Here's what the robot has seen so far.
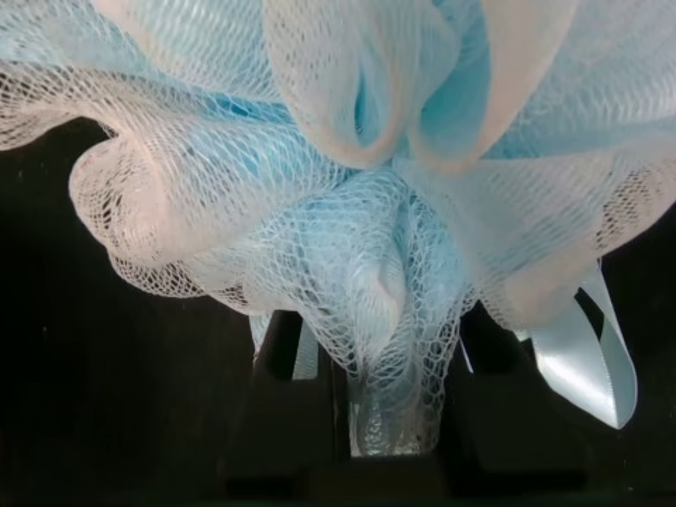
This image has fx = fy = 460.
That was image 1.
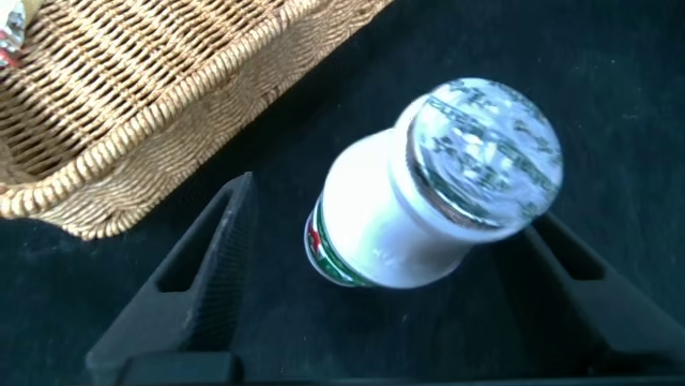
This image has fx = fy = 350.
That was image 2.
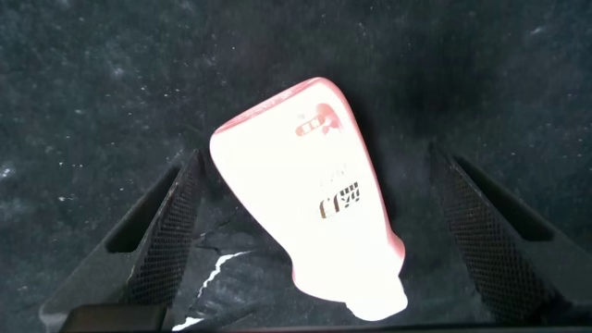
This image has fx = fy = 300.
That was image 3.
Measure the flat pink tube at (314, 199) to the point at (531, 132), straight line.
About 4.4 inches, straight-line.

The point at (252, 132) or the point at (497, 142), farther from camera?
The point at (497, 142) is more distant.

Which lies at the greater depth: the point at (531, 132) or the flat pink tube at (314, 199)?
It's the point at (531, 132).

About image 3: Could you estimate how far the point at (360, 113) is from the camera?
5.1 inches from the camera.

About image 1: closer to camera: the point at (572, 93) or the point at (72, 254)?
The point at (572, 93) is closer.

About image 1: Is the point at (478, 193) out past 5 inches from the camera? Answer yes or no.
no

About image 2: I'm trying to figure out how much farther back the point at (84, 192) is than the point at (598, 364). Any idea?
2.8 inches farther.

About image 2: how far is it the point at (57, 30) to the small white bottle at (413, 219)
Straight line: 9.3 inches.

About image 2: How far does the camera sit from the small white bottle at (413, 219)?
It's roughly 3.1 inches from the lens.

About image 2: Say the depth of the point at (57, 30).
Approximately 7.8 inches.

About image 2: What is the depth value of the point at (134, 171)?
Maybe 6.0 inches.

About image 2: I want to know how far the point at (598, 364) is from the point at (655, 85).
~12.3 inches

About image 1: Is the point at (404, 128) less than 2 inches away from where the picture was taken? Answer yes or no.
no

